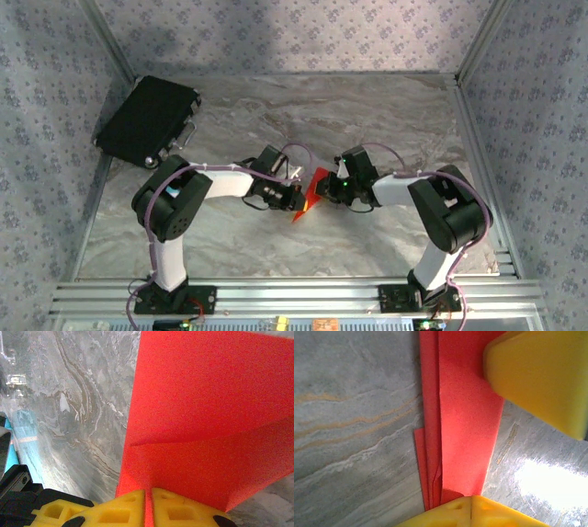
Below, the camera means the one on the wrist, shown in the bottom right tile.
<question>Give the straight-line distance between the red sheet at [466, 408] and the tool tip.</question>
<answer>45 mm</answer>
